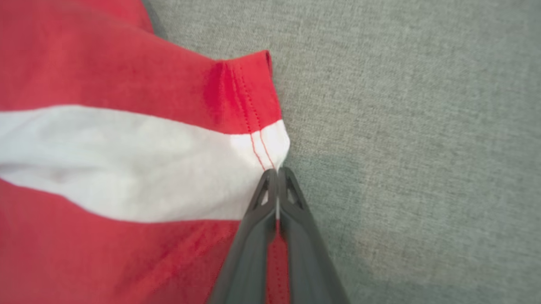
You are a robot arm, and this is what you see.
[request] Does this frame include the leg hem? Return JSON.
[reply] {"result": true}
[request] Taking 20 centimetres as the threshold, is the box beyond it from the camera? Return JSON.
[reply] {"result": null}
